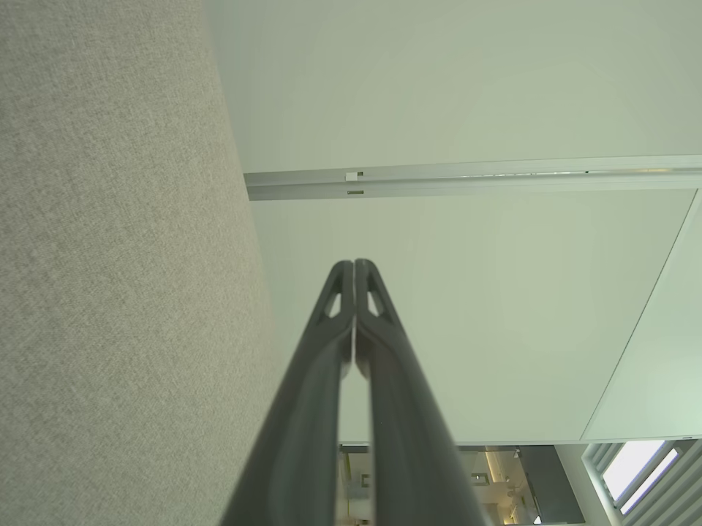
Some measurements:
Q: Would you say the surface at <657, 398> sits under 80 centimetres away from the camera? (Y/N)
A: N
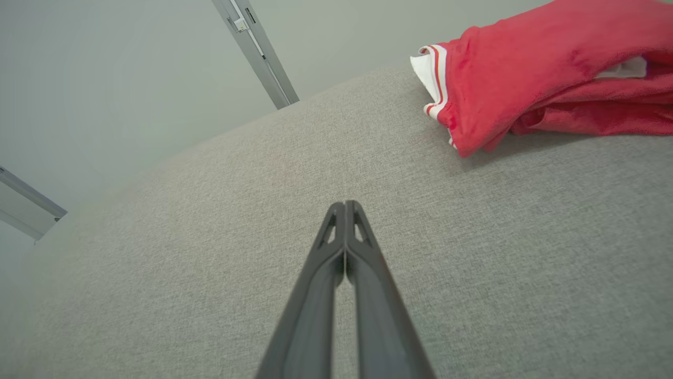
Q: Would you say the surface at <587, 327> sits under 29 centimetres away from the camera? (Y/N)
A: Y
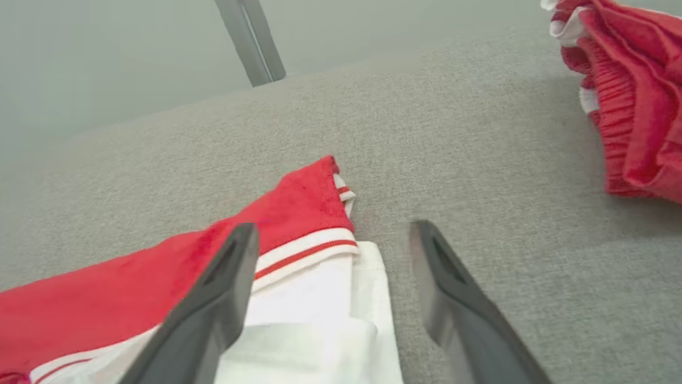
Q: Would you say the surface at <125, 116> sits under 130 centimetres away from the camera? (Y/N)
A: Y
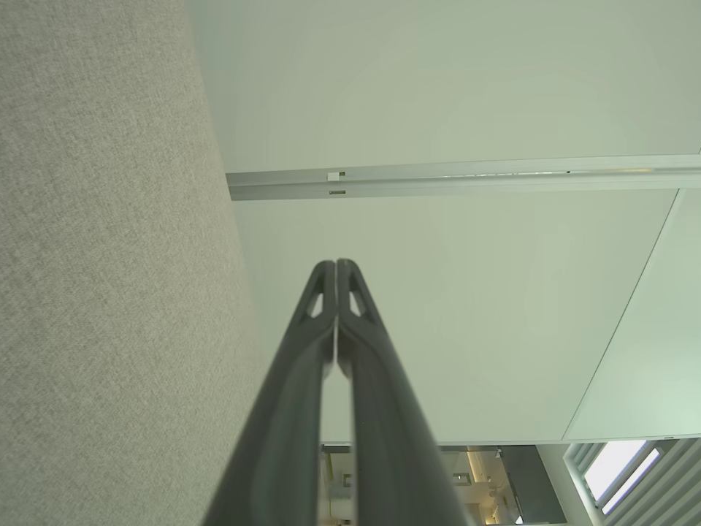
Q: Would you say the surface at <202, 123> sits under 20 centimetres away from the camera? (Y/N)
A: N
